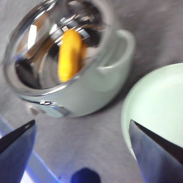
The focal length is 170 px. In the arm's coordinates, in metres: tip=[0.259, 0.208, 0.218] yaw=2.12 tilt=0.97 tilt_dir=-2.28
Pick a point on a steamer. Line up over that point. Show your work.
Steamer: at (84, 92)
Where the gripper would land: (131, 162)
Gap right in the picture ~ -0.042 m
Gap up in the picture ~ 0.092 m
Picture right, in the arm's axes = (cos(yaw), sin(yaw)) = (cos(2.12), sin(2.12)) = (-0.522, 0.853)
Picture up, in the arm's axes = (-sin(yaw), cos(yaw)) = (-0.853, -0.522)
Move = gap right * picture right + gap up * picture up = -0.042 * (-0.522, 0.853) + 0.092 * (-0.853, -0.522) = (-0.057, -0.084) m
New position = tip + move = (0.259, 0.208) + (-0.057, -0.084) = (0.202, 0.124) m
Distance to move = sqrt((-0.057)**2 + (-0.084)**2) = 0.102 m
Lined up already (within 0.02 m)? 0.102 >= 0.02, so no
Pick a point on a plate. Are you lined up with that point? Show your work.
Plate: at (171, 106)
Where the gripper would land: (131, 162)
Gap right in the picture ~ 0.082 m
Gap up in the picture ~ 0.085 m
Picture right, in the arm's axes = (cos(yaw), sin(yaw)) = (cos(2.12), sin(2.12)) = (-0.522, 0.853)
Picture up, in the arm's axes = (-sin(yaw), cos(yaw)) = (-0.853, -0.522)
Move = gap right * picture right + gap up * picture up = 0.082 * (-0.522, 0.853) + 0.085 * (-0.853, -0.522) = (-0.115, 0.026) m
New position = tip + move = (0.259, 0.208) + (-0.115, 0.026) = (0.144, 0.234) m
Distance to move = sqrt((-0.115)**2 + 0.026**2) = 0.118 m
Lined up (within 0.02 m)? 0.118 >= 0.02, so no
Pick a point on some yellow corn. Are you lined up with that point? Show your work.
Yellow corn: at (68, 55)
Where the gripper would land: (131, 162)
Gap right in the picture ~ -0.083 m
Gap up in the picture ~ 0.196 m
Picture right, in the arm's axes = (cos(yaw), sin(yaw)) = (cos(2.12), sin(2.12)) = (-0.522, 0.853)
Picture up, in the arm's axes = (-sin(yaw), cos(yaw)) = (-0.853, -0.522)
Move = gap right * picture right + gap up * picture up = -0.083 * (-0.522, 0.853) + 0.196 * (-0.853, -0.522) = (-0.124, -0.173) m
New position = tip + move = (0.259, 0.208) + (-0.124, -0.173) = (0.135, 0.035) m
Distance to move = sqrt((-0.124)**2 + (-0.173)**2) = 0.213 m
Lined up (within 0.02 m)? 0.213 >= 0.02, so no
